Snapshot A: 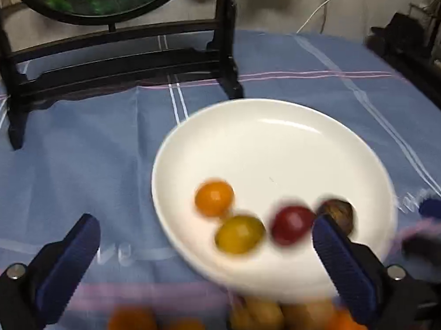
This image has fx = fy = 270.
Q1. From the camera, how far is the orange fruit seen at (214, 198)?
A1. ~23.3 cm

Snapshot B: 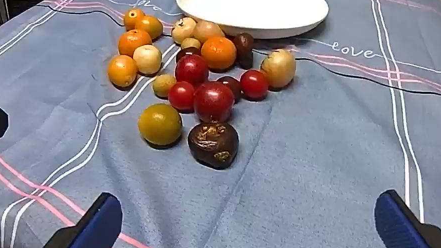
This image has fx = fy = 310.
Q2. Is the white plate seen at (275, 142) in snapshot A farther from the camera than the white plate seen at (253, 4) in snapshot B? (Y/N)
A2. N

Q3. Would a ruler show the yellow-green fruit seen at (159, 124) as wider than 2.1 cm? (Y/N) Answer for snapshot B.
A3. Y

